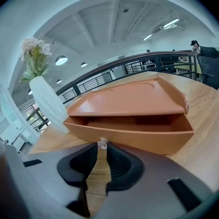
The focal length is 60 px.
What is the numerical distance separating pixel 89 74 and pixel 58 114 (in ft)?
2.54

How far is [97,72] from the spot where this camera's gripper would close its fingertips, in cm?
85.8

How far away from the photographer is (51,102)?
14.3 centimetres

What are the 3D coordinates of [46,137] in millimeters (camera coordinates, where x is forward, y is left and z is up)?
(217, 302, -139)

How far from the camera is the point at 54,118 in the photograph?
15.3 cm

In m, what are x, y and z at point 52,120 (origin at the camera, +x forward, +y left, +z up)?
(0.153, 0.174, -0.035)

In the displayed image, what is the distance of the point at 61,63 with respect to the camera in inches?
76.72

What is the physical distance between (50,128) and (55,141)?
17.6cm

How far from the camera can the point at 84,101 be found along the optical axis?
0.19 m

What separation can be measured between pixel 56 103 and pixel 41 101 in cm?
4.4

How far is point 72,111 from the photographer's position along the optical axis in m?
0.16

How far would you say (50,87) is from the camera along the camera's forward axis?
0.15 metres

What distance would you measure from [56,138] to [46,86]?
0.20 metres

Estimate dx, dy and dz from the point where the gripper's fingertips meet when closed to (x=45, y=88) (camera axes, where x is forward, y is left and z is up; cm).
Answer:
(2.7, 16.2, 11.6)

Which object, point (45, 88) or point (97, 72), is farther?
point (97, 72)

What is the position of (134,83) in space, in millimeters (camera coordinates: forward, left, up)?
(182, -75, 78)

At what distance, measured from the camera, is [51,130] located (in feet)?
0.84

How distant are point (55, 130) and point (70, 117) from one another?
8.13 inches

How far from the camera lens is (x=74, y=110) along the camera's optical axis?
0.531ft

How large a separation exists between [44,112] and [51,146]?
133mm

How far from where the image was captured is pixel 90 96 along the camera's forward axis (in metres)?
0.22
